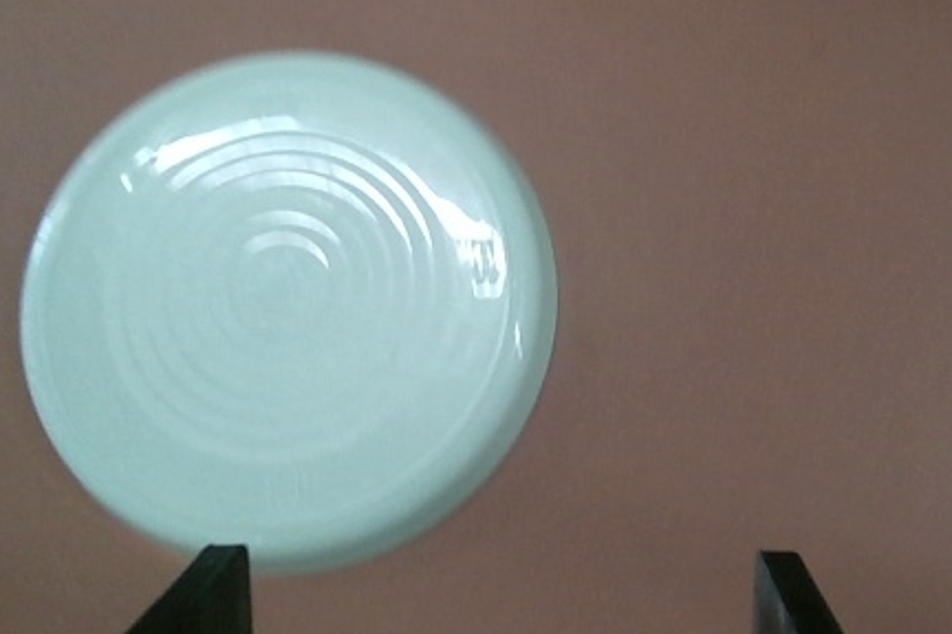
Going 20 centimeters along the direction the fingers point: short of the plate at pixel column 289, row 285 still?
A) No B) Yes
A

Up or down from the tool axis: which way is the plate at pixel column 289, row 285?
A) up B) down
A

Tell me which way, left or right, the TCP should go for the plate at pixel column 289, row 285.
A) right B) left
B

